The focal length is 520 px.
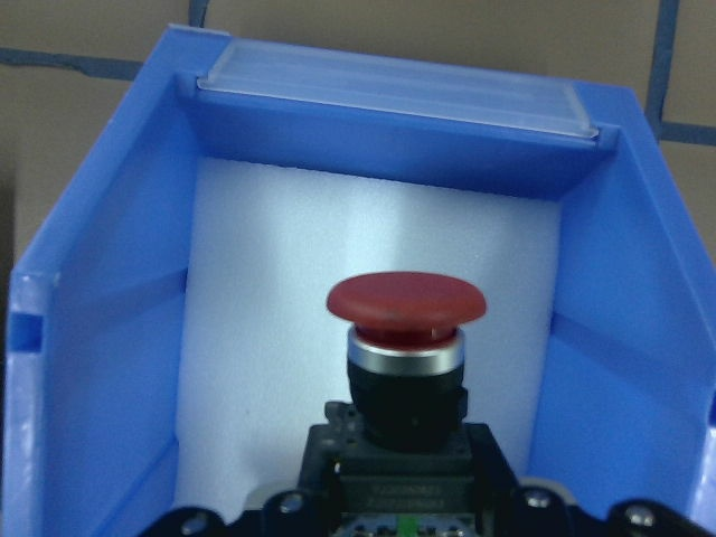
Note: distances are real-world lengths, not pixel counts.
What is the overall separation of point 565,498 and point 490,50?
0.738 feet

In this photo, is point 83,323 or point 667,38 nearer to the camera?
point 83,323

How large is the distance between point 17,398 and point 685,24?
334 millimetres

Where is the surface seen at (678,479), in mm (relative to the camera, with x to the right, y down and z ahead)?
(96, 64, 156)

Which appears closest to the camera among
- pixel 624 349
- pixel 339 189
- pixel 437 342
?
pixel 437 342

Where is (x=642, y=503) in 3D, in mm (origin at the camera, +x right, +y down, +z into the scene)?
(57, 48, 105)

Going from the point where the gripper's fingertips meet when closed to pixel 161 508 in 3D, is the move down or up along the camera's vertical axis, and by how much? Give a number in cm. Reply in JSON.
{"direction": "down", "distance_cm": 5.2}

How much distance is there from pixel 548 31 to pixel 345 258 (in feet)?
0.52

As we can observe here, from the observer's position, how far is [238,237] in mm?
244

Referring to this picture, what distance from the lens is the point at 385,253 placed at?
0.808 ft

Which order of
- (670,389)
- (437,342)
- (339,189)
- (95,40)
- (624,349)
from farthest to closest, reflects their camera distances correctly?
(95,40) → (339,189) → (624,349) → (670,389) → (437,342)

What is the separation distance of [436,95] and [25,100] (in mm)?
212

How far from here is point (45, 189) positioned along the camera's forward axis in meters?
0.27

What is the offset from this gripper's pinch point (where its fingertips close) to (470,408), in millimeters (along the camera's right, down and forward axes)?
(42, 11, 94)

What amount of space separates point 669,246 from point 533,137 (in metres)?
0.07

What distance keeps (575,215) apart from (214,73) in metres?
0.17

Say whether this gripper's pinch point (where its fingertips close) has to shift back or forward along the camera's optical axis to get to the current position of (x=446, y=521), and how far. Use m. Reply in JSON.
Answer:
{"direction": "back", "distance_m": 0.032}

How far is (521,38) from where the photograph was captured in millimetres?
268

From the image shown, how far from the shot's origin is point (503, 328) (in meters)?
0.25

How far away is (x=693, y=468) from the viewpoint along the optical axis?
0.15 meters

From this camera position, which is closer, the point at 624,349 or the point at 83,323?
the point at 83,323

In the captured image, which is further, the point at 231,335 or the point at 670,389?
the point at 231,335

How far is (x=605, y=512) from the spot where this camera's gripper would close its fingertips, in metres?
0.09

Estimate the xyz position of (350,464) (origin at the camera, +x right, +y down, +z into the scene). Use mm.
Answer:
(-2, 49, 131)

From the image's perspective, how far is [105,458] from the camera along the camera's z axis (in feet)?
0.59

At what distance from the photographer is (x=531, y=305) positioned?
24.9 cm

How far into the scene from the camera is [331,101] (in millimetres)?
201
